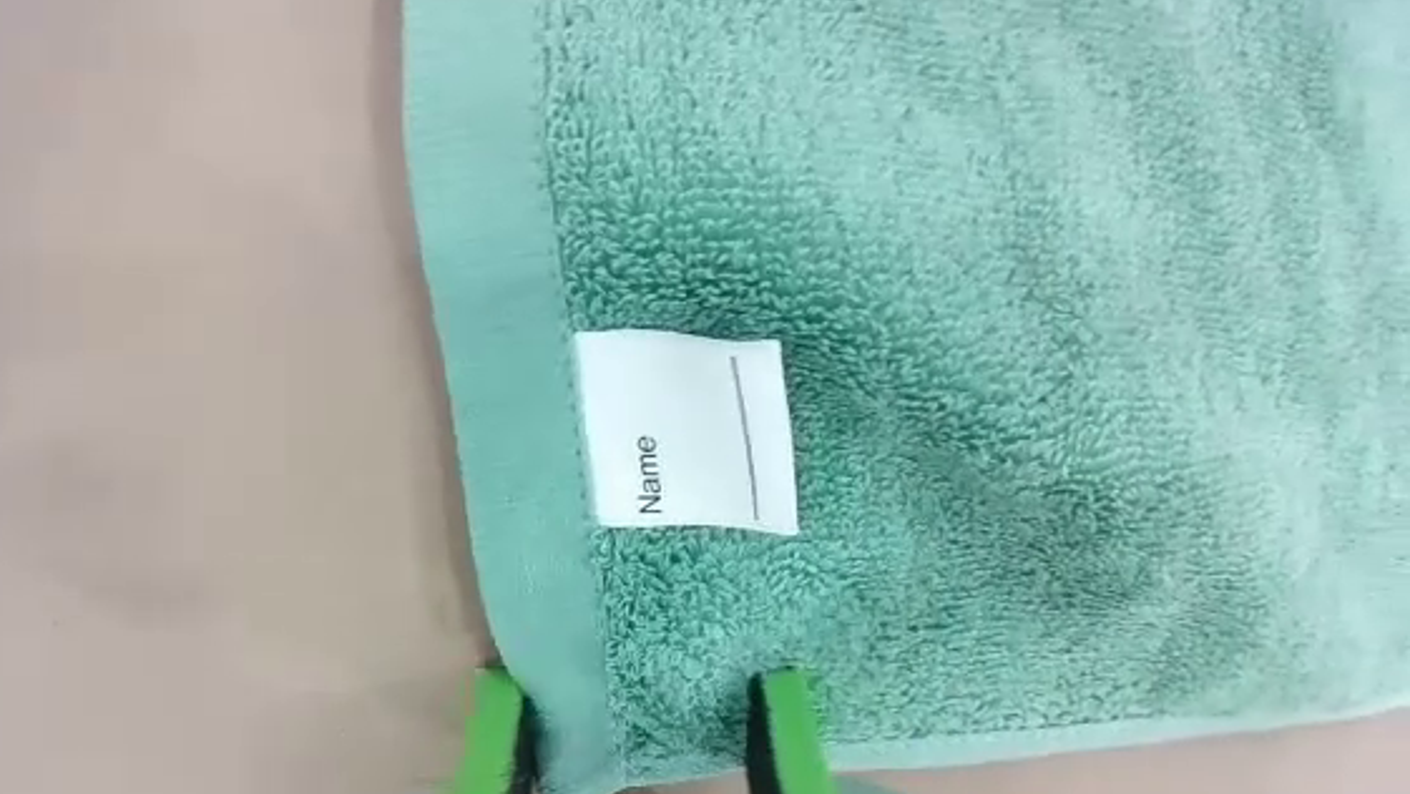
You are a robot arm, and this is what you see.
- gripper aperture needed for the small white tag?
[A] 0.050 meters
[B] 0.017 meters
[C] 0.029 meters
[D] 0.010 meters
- [C]
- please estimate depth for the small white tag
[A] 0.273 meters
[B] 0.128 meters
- [B]
